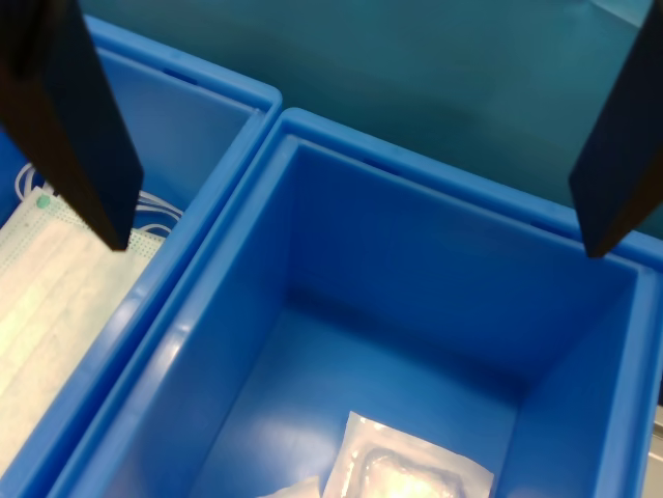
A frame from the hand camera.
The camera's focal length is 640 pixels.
**Taking 20 cm as the threshold, is point (440, 82) beyond it from the camera? Reply YES or NO.**
YES

**What is the distance between the camera and point (290, 139)?**
24.2 cm

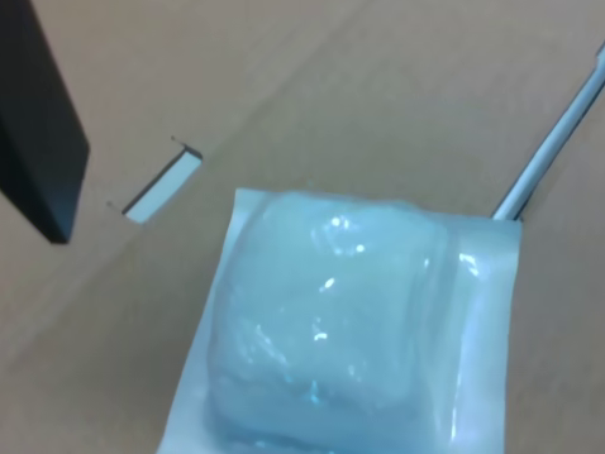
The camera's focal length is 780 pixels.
**Taking 9 cm as the threshold, is point (394, 167) beyond it from the camera? Reply YES or NO.**
YES

**What is the distance between the camera and point (508, 184)?**
20.9 cm

